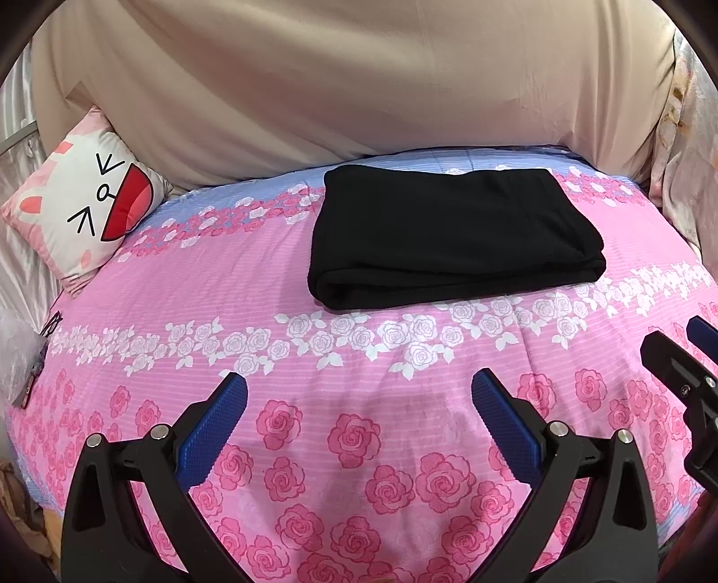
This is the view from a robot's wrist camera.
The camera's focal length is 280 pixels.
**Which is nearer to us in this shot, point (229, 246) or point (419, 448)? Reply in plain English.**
It looks like point (419, 448) is nearer.

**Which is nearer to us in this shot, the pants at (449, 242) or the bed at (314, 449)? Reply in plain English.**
It looks like the bed is nearer.

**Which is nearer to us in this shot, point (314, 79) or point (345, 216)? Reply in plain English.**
It looks like point (345, 216) is nearer.

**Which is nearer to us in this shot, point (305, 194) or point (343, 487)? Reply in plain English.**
It looks like point (343, 487) is nearer.

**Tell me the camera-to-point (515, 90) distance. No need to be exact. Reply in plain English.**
About 12 inches.

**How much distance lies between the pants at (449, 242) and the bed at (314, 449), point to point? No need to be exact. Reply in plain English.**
Around 8 inches.

